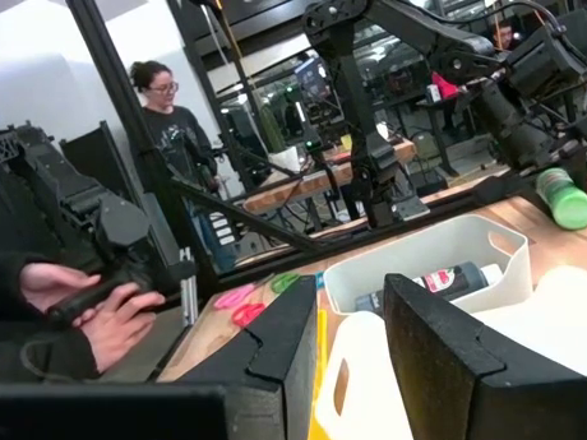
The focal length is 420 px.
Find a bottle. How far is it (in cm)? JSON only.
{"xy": [565, 198], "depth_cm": 52.0}
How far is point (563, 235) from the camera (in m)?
0.53
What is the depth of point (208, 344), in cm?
60.3
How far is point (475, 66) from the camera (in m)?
0.53
